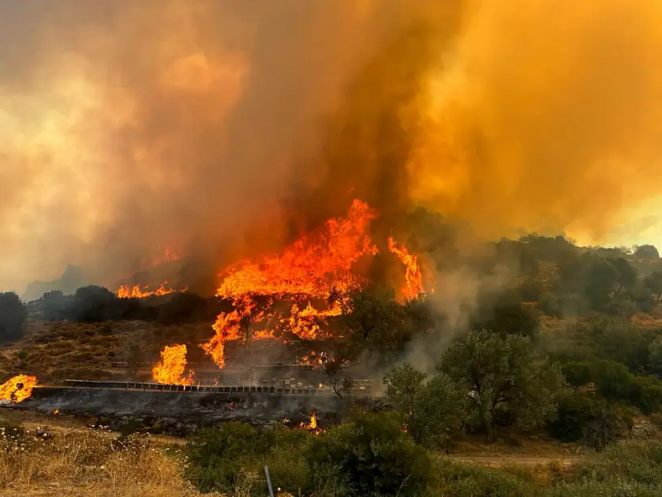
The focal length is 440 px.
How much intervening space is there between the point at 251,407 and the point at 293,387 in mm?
5995

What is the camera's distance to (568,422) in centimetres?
3180

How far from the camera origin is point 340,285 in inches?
2236

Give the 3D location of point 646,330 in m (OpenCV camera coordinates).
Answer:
(38.33, 10.08, 54.52)

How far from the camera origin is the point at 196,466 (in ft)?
48.2

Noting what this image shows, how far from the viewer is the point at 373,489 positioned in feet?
43.8

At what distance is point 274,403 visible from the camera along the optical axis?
120 feet

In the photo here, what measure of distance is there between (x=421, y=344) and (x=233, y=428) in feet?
108

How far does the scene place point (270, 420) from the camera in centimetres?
3250

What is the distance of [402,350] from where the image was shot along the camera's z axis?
46.1 metres

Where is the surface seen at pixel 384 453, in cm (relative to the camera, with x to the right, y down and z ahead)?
(164, 629, 1352)

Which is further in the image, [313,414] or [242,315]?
[242,315]

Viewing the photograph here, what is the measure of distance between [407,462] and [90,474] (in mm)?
9331

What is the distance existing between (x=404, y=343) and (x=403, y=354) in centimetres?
165

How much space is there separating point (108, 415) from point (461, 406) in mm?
26690

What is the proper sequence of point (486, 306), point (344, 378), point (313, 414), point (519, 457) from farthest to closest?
1. point (486, 306)
2. point (344, 378)
3. point (313, 414)
4. point (519, 457)

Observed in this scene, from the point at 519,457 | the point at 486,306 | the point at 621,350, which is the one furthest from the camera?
the point at 486,306

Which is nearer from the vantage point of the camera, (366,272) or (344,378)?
(344,378)

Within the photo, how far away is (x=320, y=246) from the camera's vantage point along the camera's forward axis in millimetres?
57638

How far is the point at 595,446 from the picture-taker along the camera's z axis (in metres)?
28.9

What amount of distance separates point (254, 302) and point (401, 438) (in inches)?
1799

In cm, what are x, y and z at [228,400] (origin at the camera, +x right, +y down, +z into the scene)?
(-886, 1309, 3751)

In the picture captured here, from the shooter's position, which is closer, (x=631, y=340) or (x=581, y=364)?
(x=581, y=364)
